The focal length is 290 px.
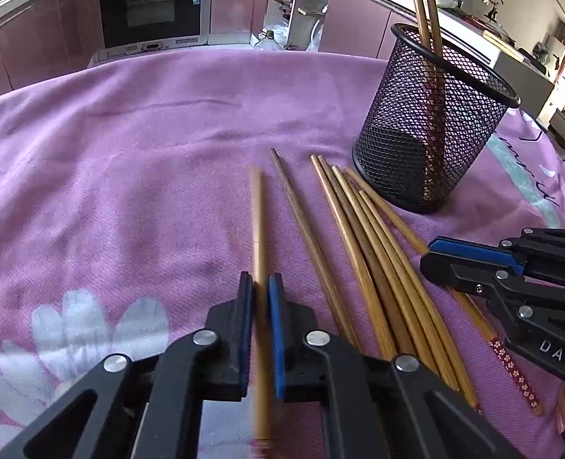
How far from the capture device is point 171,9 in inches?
61.57

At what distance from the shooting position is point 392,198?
0.178 metres

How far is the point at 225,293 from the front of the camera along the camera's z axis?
0.127m

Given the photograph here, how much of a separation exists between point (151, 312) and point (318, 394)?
0.264 ft

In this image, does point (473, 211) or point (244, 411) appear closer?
point (244, 411)

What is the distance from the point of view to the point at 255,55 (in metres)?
0.242

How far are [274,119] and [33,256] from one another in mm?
188

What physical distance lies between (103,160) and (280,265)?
12.9 cm

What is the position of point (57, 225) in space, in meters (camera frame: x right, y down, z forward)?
(-0.124, 0.000, 0.124)

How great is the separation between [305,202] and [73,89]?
222mm

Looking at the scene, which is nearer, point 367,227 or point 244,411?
point 244,411

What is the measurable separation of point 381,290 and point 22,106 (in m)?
0.317

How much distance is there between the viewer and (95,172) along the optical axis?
14.9 cm

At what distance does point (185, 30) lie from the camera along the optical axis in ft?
5.785

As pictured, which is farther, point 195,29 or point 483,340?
point 195,29

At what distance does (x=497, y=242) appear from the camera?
0.178 m

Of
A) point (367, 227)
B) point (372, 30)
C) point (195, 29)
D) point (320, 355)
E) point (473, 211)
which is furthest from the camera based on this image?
point (195, 29)

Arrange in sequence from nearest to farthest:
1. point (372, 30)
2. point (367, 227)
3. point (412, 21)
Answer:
point (367, 227) → point (412, 21) → point (372, 30)

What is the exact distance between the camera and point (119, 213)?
0.137m

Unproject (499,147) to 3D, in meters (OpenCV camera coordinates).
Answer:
(0.268, -0.093, 0.269)

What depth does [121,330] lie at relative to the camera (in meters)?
0.106

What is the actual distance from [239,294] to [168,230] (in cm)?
5.8

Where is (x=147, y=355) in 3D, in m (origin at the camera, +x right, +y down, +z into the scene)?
(-0.055, 0.054, 0.103)
